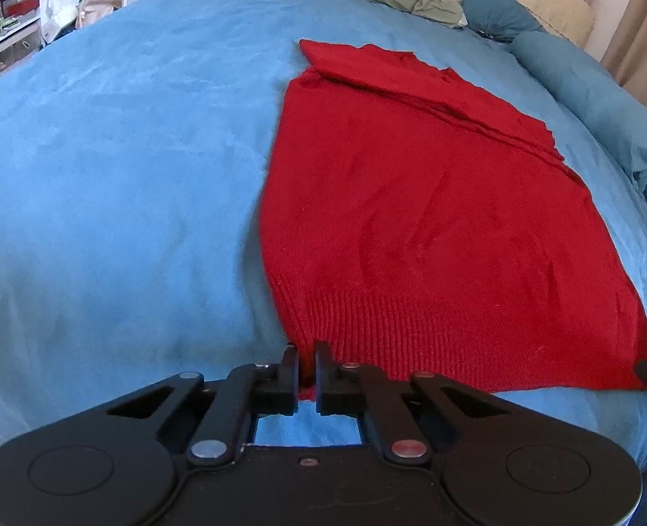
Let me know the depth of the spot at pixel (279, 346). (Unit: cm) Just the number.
16.4

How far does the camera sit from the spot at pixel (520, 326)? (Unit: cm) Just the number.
19.6

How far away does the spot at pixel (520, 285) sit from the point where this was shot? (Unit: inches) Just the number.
8.8

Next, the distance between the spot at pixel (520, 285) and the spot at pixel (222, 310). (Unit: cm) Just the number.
20.8

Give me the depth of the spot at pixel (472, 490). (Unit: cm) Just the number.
4.5

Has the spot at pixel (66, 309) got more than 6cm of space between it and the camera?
yes

